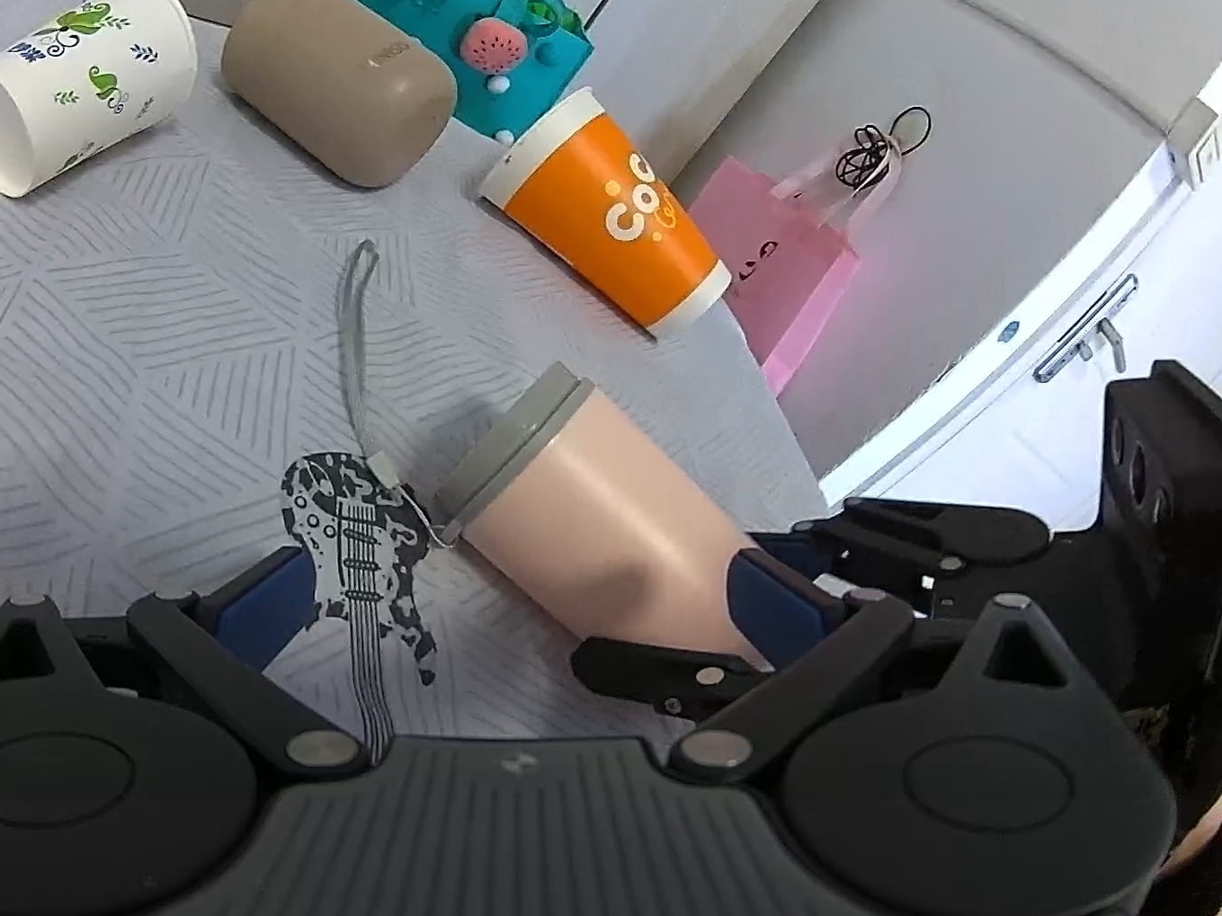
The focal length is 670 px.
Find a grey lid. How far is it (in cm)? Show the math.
Position in the image: (533, 421)
Edges: (439, 519), (576, 376)
Span in the image = √((576 − 439)² + (519 − 376)²) = 198 px
True span ≈ 5.8 cm
Distance = focal length × true span ÷ span in the image = 670 × 5.8 ÷ 198 = 19.6 cm
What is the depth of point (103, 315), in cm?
18.6
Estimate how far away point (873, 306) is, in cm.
83.8
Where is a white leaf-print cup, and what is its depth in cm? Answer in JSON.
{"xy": [109, 67], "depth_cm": 18.5}
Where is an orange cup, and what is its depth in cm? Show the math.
Position in the image: (574, 181)
Edges: (526, 131), (696, 317)
Span in the image = √((696 − 526)² + (317 − 131)²) = 252 px
True span ≈ 13.7 cm
Distance = focal length × true span ÷ span in the image = 670 × 13.7 ÷ 252 = 36.4 cm
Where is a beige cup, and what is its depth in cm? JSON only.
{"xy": [563, 497], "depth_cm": 18.0}
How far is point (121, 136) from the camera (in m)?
0.216
